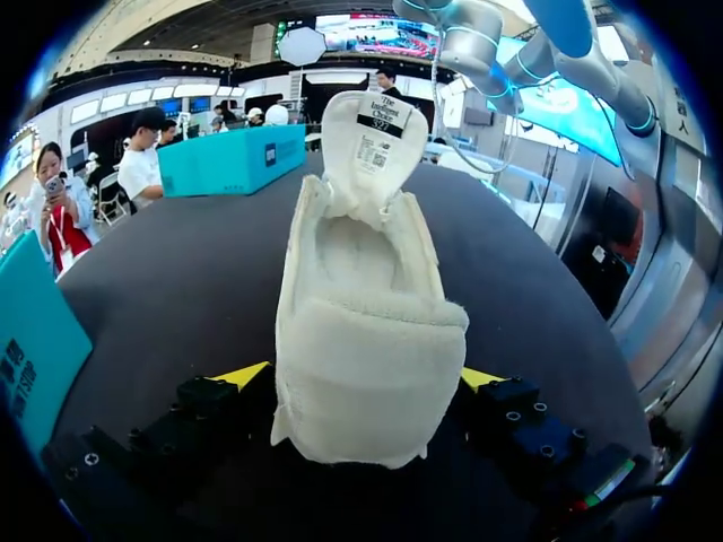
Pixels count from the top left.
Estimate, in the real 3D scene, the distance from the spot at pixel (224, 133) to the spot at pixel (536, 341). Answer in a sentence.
They're about 60.5 cm apart.
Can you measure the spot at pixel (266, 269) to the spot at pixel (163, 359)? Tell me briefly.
Roughly 14.7 cm.
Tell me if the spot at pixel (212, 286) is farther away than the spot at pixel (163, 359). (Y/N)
Y
